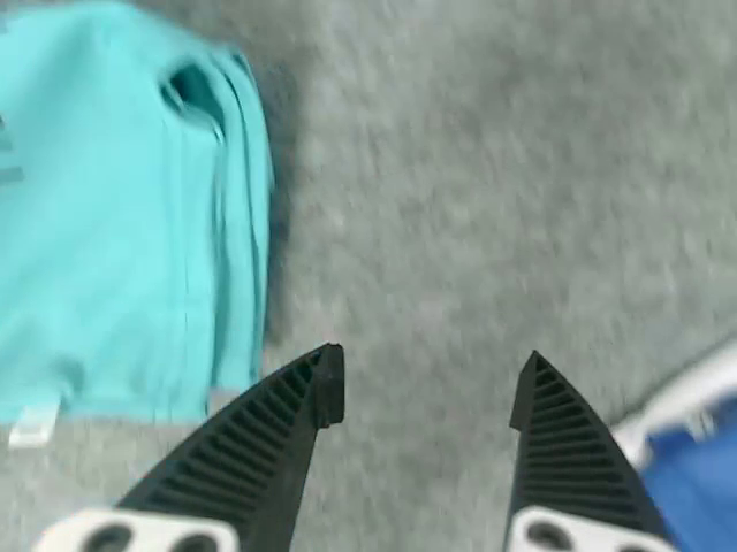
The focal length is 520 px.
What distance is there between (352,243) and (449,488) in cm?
12.4

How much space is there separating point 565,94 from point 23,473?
0.282 meters

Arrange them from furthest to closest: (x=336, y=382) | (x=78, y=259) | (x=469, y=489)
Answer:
(x=469, y=489), (x=78, y=259), (x=336, y=382)

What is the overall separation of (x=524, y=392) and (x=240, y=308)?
0.116 meters

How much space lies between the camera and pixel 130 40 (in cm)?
15.1

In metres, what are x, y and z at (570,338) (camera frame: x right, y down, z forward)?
(0.082, 0.027, 0.224)

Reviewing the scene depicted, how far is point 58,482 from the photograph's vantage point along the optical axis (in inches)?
9.21

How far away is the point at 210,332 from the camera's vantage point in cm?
18.8

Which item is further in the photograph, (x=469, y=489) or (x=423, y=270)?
(x=469, y=489)

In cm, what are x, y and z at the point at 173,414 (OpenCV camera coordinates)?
(-7.6, 5.1, 19.3)

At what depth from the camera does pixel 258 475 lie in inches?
3.50

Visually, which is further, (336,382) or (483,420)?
(483,420)

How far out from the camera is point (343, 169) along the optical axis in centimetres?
20.2

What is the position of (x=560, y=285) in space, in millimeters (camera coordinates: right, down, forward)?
(76, 4, 218)

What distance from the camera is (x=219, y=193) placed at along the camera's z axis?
17.8 centimetres

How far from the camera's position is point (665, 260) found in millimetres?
217

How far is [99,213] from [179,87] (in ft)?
0.167

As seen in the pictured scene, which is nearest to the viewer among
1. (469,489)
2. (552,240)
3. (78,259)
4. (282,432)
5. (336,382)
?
(282,432)

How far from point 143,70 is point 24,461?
18.4 cm

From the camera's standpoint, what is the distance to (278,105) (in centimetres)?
19.5

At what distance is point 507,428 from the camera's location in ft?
0.771

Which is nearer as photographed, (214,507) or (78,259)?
(214,507)

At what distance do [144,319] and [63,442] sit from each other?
0.088 m
